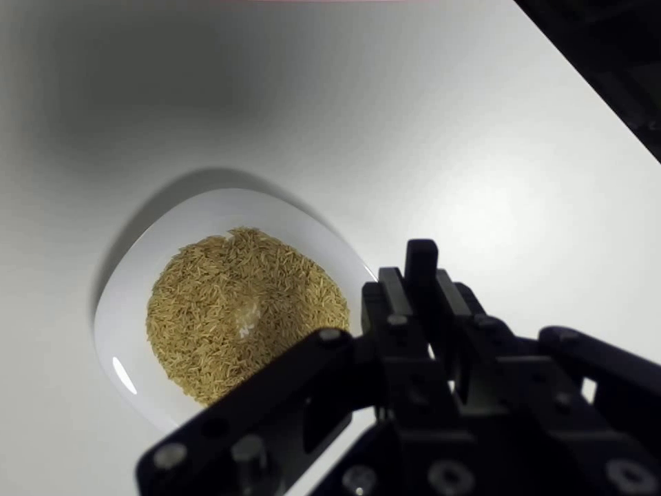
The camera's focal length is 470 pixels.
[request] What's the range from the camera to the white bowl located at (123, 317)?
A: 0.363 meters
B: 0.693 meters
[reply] A: 0.363 meters
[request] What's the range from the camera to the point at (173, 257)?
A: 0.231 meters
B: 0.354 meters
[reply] B: 0.354 meters
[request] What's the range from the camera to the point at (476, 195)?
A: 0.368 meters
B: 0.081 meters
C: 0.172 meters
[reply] A: 0.368 meters
